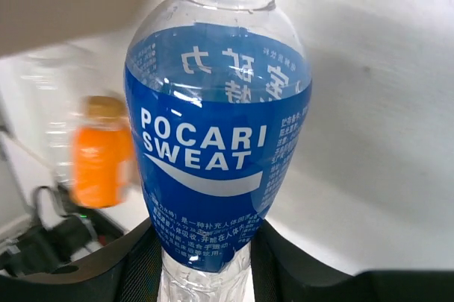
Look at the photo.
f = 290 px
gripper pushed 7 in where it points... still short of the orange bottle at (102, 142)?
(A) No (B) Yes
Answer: (A) No
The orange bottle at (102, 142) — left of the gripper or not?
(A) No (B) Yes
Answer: (B) Yes
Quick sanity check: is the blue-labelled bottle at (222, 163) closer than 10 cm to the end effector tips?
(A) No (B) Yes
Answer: (B) Yes
